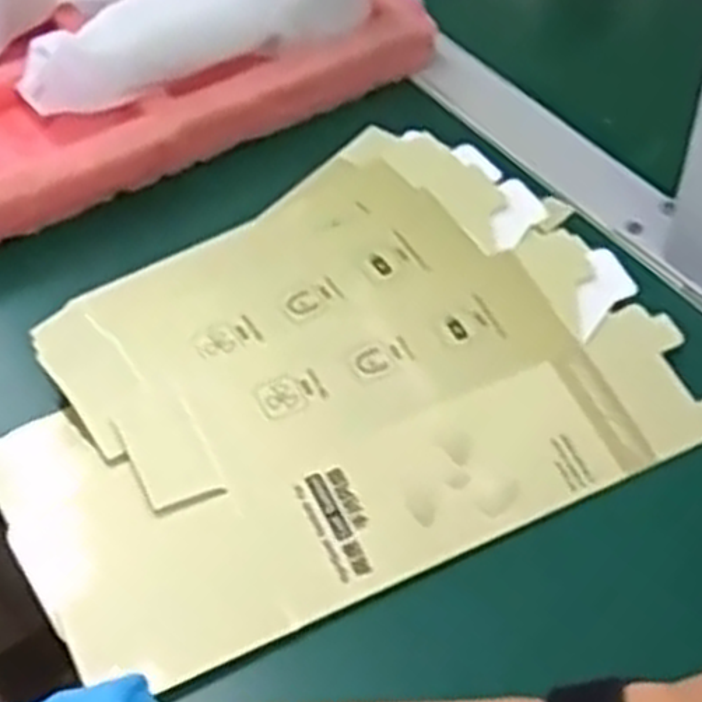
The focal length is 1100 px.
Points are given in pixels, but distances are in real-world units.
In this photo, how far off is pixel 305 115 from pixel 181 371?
0.210m

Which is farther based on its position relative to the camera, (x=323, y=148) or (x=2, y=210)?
(x=323, y=148)

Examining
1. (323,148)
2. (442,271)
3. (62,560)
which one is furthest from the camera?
(62,560)

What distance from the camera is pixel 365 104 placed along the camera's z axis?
618mm

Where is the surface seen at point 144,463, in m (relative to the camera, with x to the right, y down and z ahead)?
(-0.081, 0.044, 0.427)

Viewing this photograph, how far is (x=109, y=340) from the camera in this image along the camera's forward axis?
45.8cm

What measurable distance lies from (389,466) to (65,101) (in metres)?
0.271

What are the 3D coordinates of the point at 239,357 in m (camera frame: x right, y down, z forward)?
(-0.046, 0.003, 0.456)

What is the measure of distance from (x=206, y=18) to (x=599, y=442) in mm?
292

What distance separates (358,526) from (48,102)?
28.9 cm

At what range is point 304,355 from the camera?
0.459 metres

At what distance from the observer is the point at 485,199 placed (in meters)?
0.517

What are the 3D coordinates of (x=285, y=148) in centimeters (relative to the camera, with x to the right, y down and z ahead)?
(-3.5, -10.9, 59.9)

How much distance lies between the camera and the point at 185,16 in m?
0.560

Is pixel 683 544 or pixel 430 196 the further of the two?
pixel 430 196

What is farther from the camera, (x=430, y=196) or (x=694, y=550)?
(x=430, y=196)

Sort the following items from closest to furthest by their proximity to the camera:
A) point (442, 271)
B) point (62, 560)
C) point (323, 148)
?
point (442, 271) < point (323, 148) < point (62, 560)

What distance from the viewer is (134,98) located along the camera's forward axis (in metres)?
0.568

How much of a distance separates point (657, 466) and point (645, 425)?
0.061ft

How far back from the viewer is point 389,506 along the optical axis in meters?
0.421

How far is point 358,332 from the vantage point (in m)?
0.467

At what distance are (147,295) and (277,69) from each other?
0.544ft

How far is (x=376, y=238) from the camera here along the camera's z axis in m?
0.498
